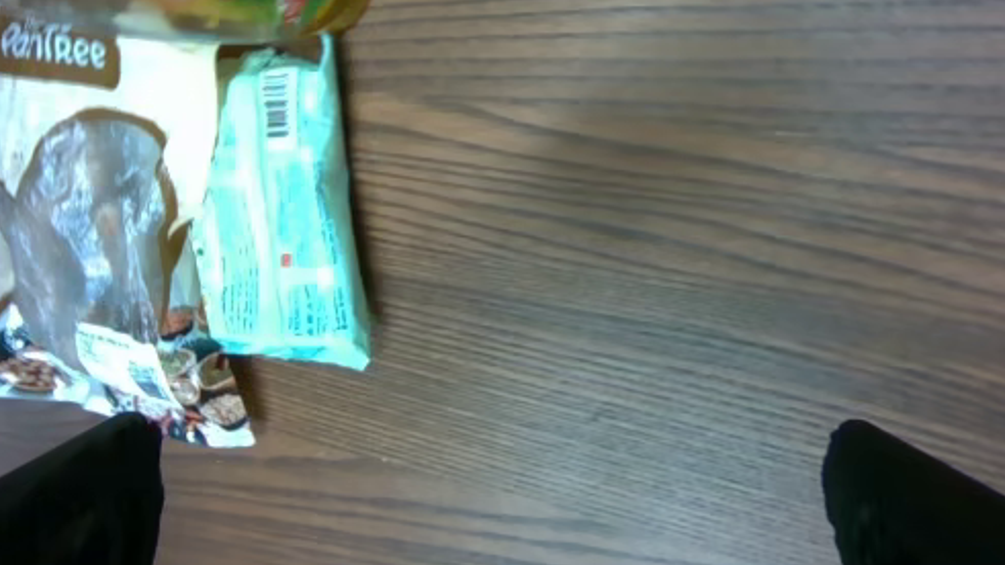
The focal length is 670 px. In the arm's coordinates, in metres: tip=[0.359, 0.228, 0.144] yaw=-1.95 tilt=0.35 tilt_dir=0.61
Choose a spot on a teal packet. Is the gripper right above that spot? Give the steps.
Teal packet: at (271, 230)
Spot straight below the gripper: (635, 209)
Error right in the picture ≈ -0.137 m
Error up in the picture ≈ -0.014 m
Picture right, in the arm's axes = (cos(yaw), sin(yaw)) = (cos(-1.95), sin(-1.95)) = (-0.370, -0.929)
Picture up, in the arm's axes = (-sin(yaw), cos(yaw)) = (0.929, -0.370)
Move = error right · picture right + error up · picture up = -0.137 · (-0.370, -0.929) + (-0.014) · (0.929, -0.370) = (0.038, 0.132) m
Target = tip + move = (0.359, 0.228) + (0.038, 0.132) = (0.397, 0.360) m
Distance to move = √(0.038² + 0.132²) = 0.137 m
Lined up (within 0.02 m)? 0.137 ≥ 0.02, so no
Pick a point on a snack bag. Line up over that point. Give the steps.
Snack bag: at (89, 105)
Spot straight below the gripper: (635, 209)
Error right in the picture ≈ -0.212 m
Error up in the picture ≈ 0.034 m
Picture right, in the arm's axes = (cos(yaw), sin(yaw)) = (cos(-1.95), sin(-1.95)) = (-0.370, -0.929)
Picture up, in the arm's axes = (-sin(yaw), cos(yaw)) = (0.929, -0.370)
Move = error right · picture right + error up · picture up = -0.212 · (-0.370, -0.929) + 0.034 · (0.929, -0.370) = (0.110, 0.184) m
Target = tip + move = (0.359, 0.228) + (0.110, 0.184) = (0.469, 0.412) m
Distance to move = √(0.110² + 0.184²) = 0.214 m
Lined up before moving (within 0.02 m)? 0.214 ≥ 0.02, so no
